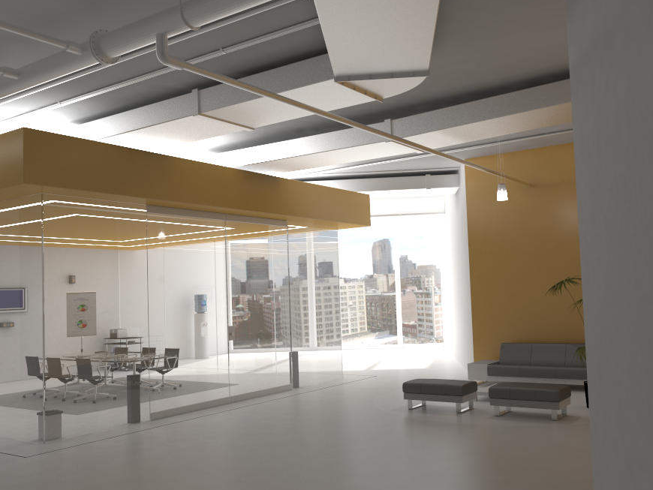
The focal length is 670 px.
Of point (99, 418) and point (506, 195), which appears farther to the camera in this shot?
point (506, 195)

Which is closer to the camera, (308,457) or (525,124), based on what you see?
(308,457)

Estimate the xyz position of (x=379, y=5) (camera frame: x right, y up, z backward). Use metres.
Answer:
(0.43, 1.93, -5.39)

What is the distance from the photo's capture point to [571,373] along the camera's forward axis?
11.2m

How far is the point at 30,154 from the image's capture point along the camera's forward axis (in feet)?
27.3

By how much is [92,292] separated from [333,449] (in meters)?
4.16

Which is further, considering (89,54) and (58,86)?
(58,86)

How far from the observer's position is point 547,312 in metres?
12.6

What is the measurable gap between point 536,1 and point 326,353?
9.02 metres

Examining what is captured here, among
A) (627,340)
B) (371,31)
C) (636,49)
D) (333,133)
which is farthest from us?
(333,133)

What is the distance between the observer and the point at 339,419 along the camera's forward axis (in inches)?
376

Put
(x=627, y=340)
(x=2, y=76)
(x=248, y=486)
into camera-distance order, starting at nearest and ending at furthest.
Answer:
(x=627, y=340) → (x=248, y=486) → (x=2, y=76)

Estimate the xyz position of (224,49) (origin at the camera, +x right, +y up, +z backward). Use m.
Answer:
(-1.10, 2.11, -7.25)

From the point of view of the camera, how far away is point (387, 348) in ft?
70.7

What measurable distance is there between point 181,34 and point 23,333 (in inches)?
187

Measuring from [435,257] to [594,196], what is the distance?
16632 mm

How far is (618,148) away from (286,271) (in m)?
8.98

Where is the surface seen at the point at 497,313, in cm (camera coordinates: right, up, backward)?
(340, -136, -1317)

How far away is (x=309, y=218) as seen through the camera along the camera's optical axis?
12.9 m

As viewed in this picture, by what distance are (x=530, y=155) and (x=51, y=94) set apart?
8.63 m

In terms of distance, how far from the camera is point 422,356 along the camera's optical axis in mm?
18360

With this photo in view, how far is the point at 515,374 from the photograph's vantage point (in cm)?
1180

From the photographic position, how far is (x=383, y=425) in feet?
29.4
